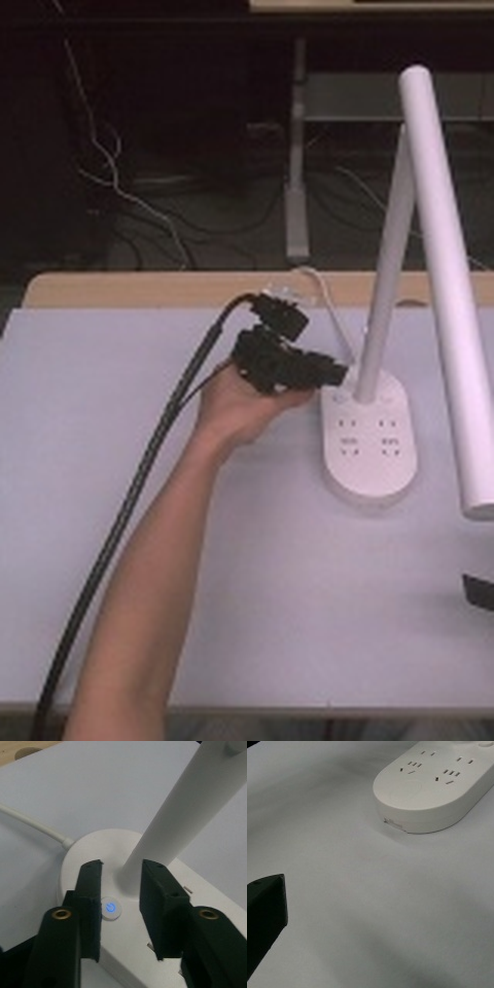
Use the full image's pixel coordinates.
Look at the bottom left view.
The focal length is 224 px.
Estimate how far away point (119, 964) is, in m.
0.132
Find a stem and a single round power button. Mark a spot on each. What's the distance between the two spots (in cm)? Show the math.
Stem: at (185, 807), depth ≈ 9.2 cm
Single round power button: at (111, 909), depth ≈ 14.4 cm
Difference in the image plane ≈ 6.0 cm
Depth difference = 14.4 - 9.2 = 5.2 cm
Straight-line distance = √(difference in the image plane² + depth difference²) = √(6.0² + 5.2²) = 7.9 cm
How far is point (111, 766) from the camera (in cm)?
28.1
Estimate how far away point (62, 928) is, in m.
0.064
